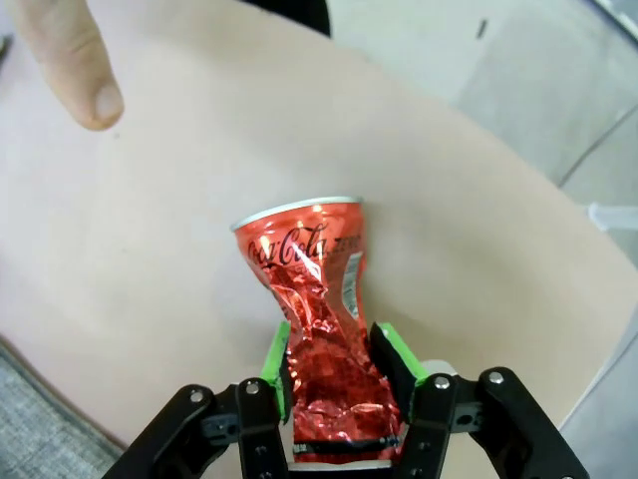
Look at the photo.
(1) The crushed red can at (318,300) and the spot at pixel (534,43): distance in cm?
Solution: approx. 129.5 cm
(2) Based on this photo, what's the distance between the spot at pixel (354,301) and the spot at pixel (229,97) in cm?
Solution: approx. 11.4 cm
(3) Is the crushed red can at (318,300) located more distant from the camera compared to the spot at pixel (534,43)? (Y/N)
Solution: N
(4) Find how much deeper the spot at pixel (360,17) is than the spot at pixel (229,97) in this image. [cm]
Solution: approx. 83.4 cm
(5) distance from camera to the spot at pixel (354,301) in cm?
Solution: approx. 13.8 cm
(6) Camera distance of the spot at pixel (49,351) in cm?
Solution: approx. 18.9 cm
